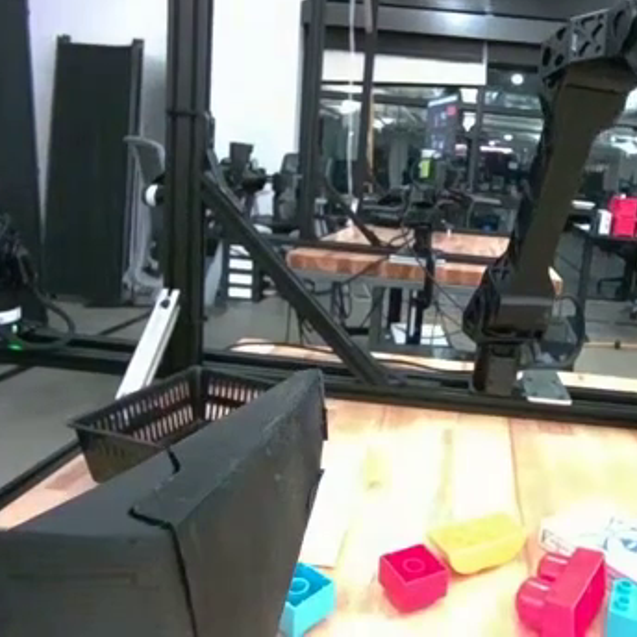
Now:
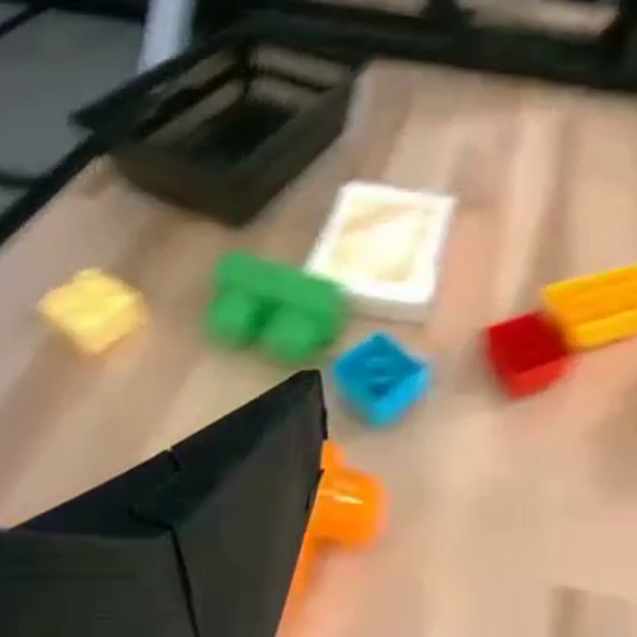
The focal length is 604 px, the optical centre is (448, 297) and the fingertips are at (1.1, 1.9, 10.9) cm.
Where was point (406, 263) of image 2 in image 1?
[320, 521]
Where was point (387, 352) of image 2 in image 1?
[302, 575]
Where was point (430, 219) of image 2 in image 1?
[342, 492]
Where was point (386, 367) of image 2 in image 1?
[300, 585]
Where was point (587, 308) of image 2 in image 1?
[462, 540]
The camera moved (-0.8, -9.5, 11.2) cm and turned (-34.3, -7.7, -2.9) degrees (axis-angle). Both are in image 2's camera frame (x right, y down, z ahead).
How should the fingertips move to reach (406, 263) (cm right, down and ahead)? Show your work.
In image 1: (320, 521)
Lens distortion: small
With the camera's turn undone = (320, 521) rotated by (34.3, 7.7, 2.9) degrees = (406, 141)
Disparity in y = 141 − 263 = -122 px
Pixels from centre = 141 − 297 = -156 px
Depth = (focal length × move down − pixels from centre × move ahead) ÷ disparity = (604 × (-9.5) − (-156) × 11.2) ÷ (-122) = (-5738 − (-1747.2)) ÷ (-122) = -3990.8 ÷ (-122) = 32.7 cm
Right of the camera = (x − centre x) × depth ÷ focal length = (406 − 448) × 32.7 ÷ 604 = -2.3 cm
Down from the camera = (y − centre y) × depth ÷ focal length = (263 − 297) × 32.7 ÷ 604 = -1.8 cm
From the fingertips = (right, down, depth) − fingertips = (-2.3, -1.8, 32.7) − (1.1, 1.9, 10.9) = (-3.4, -3.7, 21.8) cm
Between the fingers? no
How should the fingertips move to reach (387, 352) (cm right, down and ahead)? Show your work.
In image 1: (302, 575)
Lens distortion: small
With the camera's turn undone = (302, 575) rotated by (34.3, 7.7, 2.9) degrees = (392, 188)
Disparity in y = 188 − 352 = -164 px
Pixels from centre = 188 − 297 = -109 px
Depth = (focal length × move down − pixels from centre × move ahead) ÷ disparity = (604 × (-9.5) − (-109) × 11.2) ÷ (-164) = (-5738 − (-1220.8)) ÷ (-164) = -4517.2 ÷ (-164) = 27.5 cm
Right of the camera = (x − centre x) × depth ÷ focal length = (387 − 448) × 27.5 ÷ 604 = -2.8 cm
Down from the camera = (y − centre y) × depth ÷ focal length = (352 − 297) × 27.5 ÷ 604 = 2.5 cm
From the fingertips = (right, down, depth) − fingertips = (-2.8, 2.5, 27.5) − (1.1, 1.9, 10.9) = (-3.9, 0.6, 16.6) cm
Between the fingers? no
